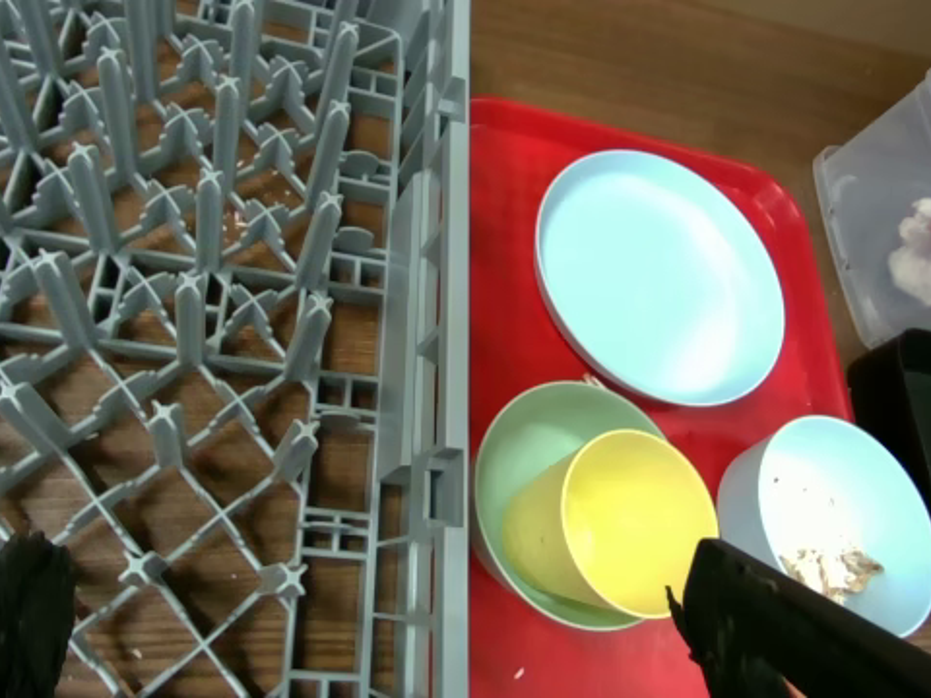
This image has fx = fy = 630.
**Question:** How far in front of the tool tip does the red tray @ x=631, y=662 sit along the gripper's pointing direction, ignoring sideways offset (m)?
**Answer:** 0.153 metres.

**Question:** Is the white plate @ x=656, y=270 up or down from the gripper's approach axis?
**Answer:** Down.

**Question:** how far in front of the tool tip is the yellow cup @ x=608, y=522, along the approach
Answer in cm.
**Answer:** 17.7 centimetres.

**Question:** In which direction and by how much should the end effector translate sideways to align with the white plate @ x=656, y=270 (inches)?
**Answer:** 7.4 inches right.

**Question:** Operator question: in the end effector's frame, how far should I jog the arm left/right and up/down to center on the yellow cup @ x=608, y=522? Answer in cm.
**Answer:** 11.6 centimetres right, 14.6 centimetres down.

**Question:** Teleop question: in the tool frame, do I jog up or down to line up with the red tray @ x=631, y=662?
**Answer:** Down.

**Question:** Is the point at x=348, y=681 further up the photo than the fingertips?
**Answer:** No.

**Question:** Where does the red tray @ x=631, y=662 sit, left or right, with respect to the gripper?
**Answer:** Right.

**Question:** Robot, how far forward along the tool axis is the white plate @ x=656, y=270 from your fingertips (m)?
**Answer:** 0.337 metres.

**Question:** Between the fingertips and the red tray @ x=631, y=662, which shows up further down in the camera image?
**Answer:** The red tray @ x=631, y=662.

